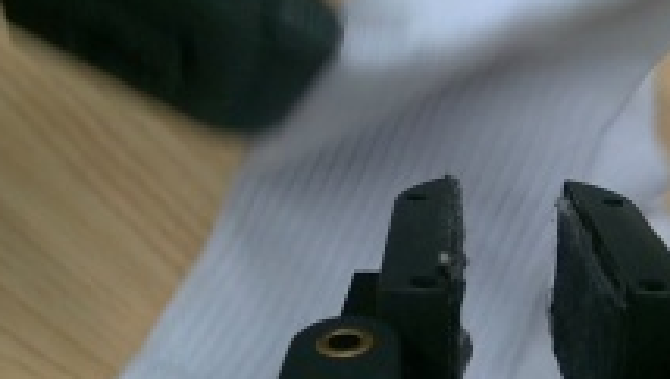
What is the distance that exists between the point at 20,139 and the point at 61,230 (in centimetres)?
3.7

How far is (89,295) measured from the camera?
168 millimetres

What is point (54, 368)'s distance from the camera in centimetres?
15.8

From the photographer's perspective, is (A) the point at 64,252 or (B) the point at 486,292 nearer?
(B) the point at 486,292

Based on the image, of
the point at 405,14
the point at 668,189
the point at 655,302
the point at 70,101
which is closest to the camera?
the point at 655,302

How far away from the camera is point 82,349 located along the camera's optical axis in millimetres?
160

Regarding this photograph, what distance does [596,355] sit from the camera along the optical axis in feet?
0.23

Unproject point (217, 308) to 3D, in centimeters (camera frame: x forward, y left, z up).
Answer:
(16.0, 2.6, -2.7)

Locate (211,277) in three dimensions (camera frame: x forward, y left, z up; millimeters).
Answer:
(165, 28, -21)

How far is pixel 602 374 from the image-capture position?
0.225 feet

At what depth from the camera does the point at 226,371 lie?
0.492 feet

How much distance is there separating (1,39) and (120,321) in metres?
0.11

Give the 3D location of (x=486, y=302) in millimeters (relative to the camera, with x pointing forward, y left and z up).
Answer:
(134, -31, -23)

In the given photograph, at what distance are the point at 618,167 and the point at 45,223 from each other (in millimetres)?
143

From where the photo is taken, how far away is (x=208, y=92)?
107mm

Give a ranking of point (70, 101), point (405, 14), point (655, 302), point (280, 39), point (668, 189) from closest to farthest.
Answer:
point (655, 302), point (280, 39), point (405, 14), point (668, 189), point (70, 101)

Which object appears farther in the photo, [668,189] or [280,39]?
[668,189]

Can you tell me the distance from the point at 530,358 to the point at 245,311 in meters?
0.06

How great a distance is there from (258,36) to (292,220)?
2.93 inches

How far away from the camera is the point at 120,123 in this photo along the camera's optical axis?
0.20 m

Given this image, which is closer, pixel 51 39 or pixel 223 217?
pixel 51 39

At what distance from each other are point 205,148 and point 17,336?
6.3 cm

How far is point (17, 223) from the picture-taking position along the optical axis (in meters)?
0.18
